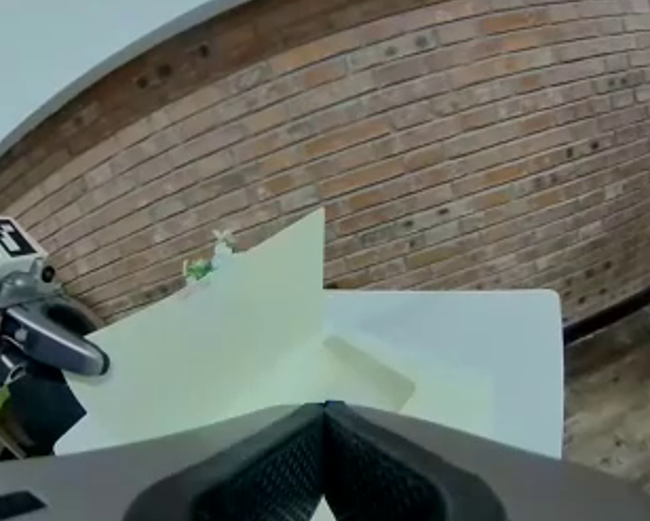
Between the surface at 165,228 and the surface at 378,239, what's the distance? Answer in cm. About 64.6 cm, straight-line.
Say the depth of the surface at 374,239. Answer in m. 0.935 m.
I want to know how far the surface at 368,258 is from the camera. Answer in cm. 96.0 cm or so.
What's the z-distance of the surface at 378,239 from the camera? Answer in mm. 935 mm.
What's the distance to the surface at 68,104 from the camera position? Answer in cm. Its depth is about 73.9 cm.
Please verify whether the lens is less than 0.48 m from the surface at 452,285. no
